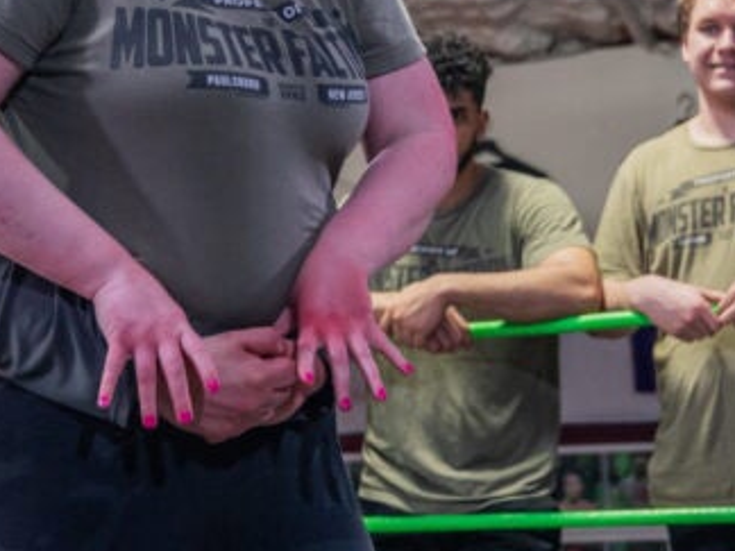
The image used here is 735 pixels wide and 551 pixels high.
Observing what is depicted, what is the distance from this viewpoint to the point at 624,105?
6.26 metres

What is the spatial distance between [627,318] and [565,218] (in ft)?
1.43

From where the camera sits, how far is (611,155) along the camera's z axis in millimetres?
6231

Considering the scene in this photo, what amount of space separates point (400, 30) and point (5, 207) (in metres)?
0.46

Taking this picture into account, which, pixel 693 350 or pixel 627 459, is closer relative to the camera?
pixel 693 350

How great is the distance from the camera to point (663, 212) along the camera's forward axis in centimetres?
378

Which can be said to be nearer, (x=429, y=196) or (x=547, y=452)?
(x=429, y=196)

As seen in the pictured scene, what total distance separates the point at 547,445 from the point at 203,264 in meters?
2.26

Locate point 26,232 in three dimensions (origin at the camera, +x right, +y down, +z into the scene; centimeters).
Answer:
(-25, -3, 159)

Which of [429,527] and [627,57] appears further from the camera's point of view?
[627,57]

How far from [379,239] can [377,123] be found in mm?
178

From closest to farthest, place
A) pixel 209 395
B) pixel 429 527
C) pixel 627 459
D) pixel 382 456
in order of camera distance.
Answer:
1. pixel 209 395
2. pixel 429 527
3. pixel 382 456
4. pixel 627 459

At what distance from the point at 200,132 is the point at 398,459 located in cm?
224

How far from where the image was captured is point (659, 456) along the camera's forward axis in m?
3.68

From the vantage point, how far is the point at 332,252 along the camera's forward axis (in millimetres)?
1698

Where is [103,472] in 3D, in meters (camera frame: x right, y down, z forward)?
(-0.20, 0.15, 1.62)

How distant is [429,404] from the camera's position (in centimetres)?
385

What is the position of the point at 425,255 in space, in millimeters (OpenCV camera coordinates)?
(103, -37, 3945)

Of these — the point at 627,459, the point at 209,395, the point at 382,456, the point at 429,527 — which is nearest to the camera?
the point at 209,395

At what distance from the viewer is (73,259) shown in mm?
1587

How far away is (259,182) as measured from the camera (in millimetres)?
1674

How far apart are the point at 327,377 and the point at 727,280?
6.71ft

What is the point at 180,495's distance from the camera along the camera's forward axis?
164cm
